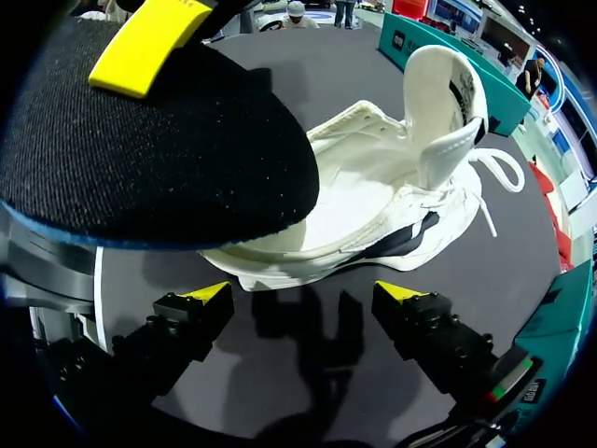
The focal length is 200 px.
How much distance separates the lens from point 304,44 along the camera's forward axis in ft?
1.353

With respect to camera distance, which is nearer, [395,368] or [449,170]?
[449,170]

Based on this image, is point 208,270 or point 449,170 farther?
point 208,270

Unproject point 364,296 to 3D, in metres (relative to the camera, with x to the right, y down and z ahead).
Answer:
(0.057, 0.076, 0.166)

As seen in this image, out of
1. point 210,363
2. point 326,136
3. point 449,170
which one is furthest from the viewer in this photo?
point 210,363

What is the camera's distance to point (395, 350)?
0.142m

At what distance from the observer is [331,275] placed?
175mm

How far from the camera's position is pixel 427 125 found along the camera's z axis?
9.3 centimetres

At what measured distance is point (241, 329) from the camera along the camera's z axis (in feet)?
0.512

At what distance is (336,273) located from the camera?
17.6 cm

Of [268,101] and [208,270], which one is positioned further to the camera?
[208,270]

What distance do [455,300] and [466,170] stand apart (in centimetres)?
14.2

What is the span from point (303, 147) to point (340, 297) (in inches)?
5.35

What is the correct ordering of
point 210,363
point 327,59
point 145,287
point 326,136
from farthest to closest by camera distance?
point 327,59, point 145,287, point 210,363, point 326,136

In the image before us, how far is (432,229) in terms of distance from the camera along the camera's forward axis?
0.137m

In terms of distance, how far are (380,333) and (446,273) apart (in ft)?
0.324

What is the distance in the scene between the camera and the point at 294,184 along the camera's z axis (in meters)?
0.077

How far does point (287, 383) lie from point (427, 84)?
0.803 ft

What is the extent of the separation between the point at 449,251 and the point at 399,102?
26.7 centimetres

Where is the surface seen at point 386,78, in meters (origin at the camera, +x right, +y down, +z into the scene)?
(0.179, -0.290, 0.322)

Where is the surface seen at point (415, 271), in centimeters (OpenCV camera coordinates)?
(11.5, 5.8, 17.3)

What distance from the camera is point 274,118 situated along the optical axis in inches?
3.11

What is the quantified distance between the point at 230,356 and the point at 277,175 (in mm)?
178
